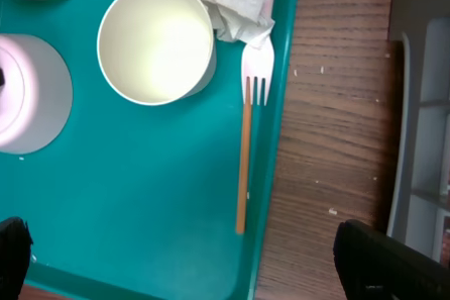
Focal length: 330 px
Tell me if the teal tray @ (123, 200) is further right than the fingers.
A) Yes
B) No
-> B
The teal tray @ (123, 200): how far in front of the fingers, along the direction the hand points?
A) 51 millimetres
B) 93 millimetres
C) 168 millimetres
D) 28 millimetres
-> C
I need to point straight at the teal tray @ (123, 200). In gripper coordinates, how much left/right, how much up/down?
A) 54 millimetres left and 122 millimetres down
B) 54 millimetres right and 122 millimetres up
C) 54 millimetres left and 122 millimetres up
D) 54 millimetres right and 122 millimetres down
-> A
